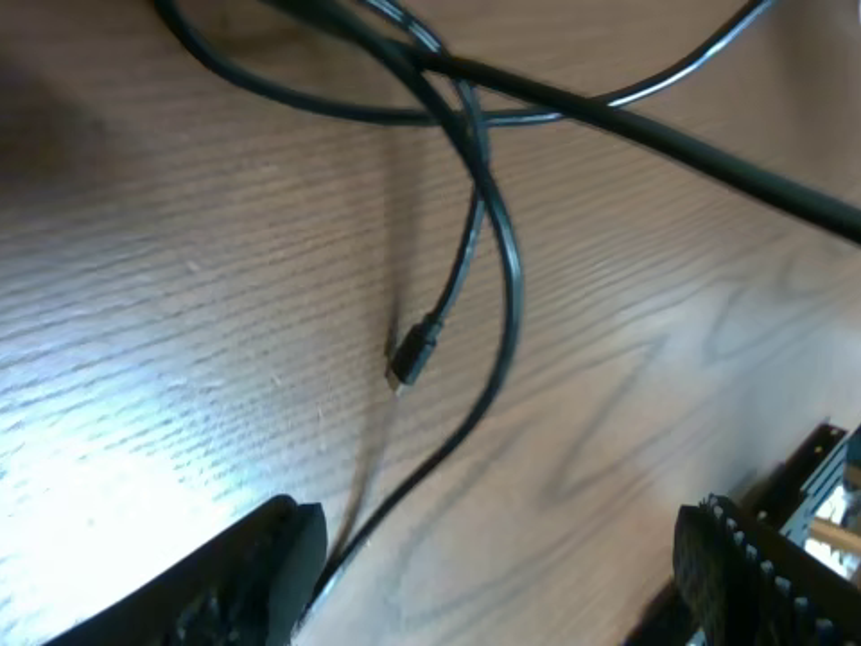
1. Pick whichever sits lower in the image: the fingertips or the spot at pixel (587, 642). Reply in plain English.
In the image, the spot at pixel (587, 642) appears lower than the fingertips.
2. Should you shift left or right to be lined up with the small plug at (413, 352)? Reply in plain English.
The small plug at (413, 352) is positioned to the gripper's left.
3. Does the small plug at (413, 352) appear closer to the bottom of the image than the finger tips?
No.
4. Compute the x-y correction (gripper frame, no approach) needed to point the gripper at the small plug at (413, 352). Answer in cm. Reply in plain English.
The alignment correction needed for the small plug at (413, 352) in the gripper frame is 2.9 cm left and 2.2 cm down.
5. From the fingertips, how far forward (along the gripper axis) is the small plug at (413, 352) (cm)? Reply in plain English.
Measured along the approach axis, the fingertips are short of the small plug at (413, 352) by 9.9 cm.
